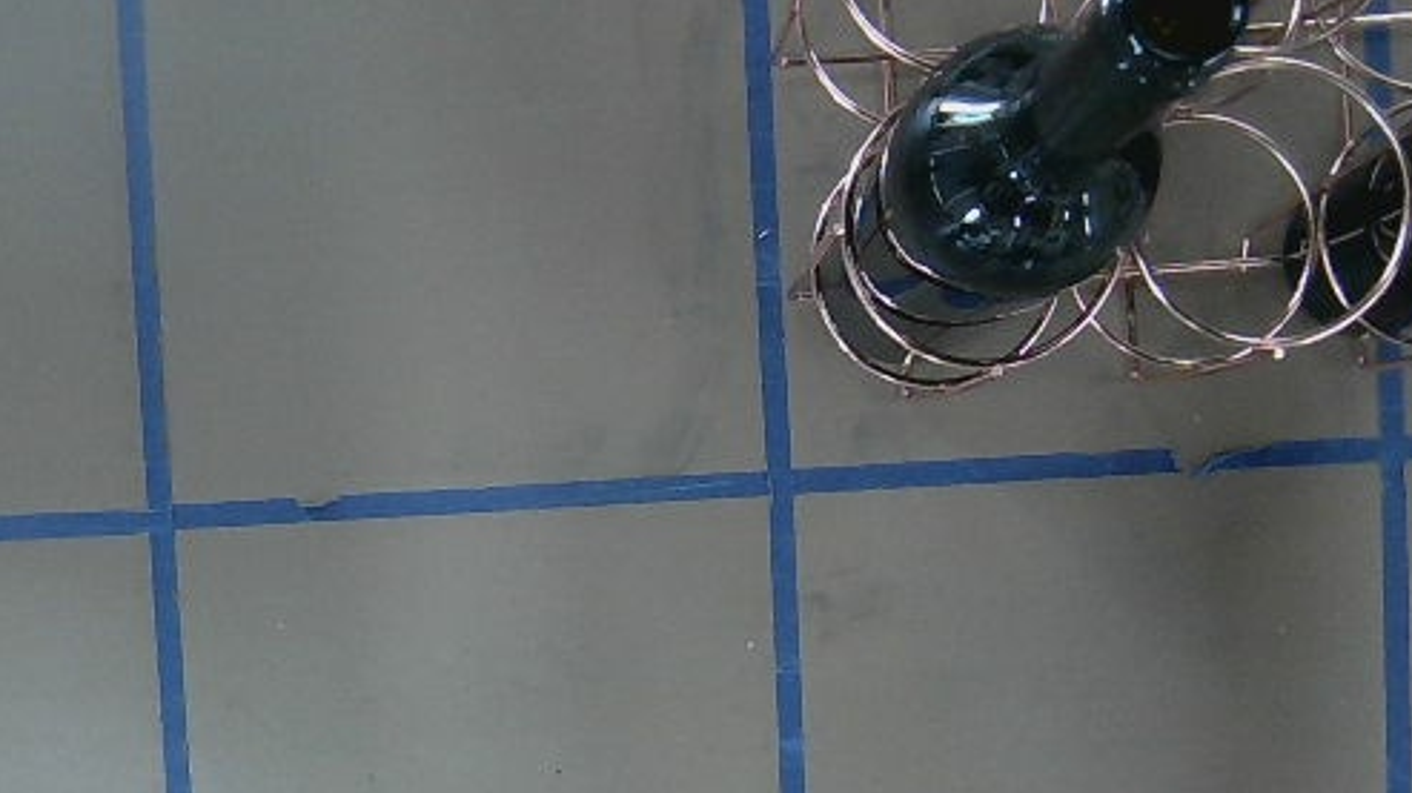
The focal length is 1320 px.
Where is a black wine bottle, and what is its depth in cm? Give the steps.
Pixel: (1015, 181)
Opposite edges: (1003, 33), (1117, 251)
Size in the image = sqrt((1117 - 1003)^2 + (251 - 33)^2) = 246 px
Real size ≈ 6.5 cm
Distance = focal length * real size / size in the image = 1320 * 6.5 / 246 = 34.9 cm
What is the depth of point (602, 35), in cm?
51.1
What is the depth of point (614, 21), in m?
0.511
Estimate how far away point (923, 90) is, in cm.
35.8
